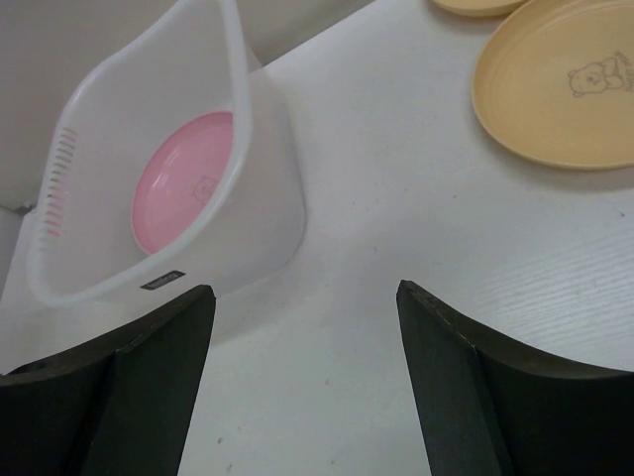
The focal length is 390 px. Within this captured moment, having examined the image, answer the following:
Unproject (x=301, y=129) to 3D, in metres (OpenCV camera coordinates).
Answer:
(-0.022, -0.139, 0.489)

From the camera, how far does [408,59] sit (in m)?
0.447

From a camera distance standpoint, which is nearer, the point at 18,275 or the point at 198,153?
the point at 198,153

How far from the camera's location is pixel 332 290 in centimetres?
38.3

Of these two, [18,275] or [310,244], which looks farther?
[18,275]

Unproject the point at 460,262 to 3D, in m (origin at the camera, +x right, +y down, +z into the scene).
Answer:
(0.120, 0.018, 0.331)

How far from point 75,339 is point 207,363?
259 mm

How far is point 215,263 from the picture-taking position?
35.5 centimetres

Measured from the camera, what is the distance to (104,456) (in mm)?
74

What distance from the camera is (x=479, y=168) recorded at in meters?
0.356

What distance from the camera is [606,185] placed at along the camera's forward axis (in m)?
0.300

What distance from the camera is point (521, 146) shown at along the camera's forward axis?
33.1 cm

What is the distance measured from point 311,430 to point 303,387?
37 mm

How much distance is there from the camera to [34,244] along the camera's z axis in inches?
15.81

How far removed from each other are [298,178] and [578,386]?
41.5 cm

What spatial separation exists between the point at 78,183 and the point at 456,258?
1.440ft

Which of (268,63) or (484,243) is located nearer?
(484,243)

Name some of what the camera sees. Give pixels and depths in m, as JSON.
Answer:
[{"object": "yellow-orange plate", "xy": [564, 84], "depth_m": 0.342}, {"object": "bin", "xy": [238, 89], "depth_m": 0.328}]
